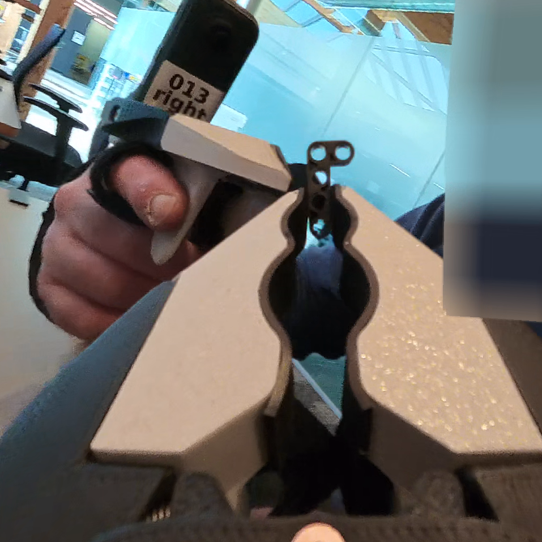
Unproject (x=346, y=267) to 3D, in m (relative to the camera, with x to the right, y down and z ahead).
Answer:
(0.018, -0.001, 0.104)

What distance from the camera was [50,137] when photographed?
7.278 feet

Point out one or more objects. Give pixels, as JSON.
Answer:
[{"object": "thin black perforated beam", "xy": [324, 175]}]

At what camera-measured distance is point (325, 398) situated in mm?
431

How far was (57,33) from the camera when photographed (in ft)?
8.928

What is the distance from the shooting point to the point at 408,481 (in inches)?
2.76

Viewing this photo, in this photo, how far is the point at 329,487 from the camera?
0.271m

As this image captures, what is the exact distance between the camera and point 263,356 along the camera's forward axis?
0.260ft

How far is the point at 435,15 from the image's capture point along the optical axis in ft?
12.180

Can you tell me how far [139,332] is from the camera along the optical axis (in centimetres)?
8.7
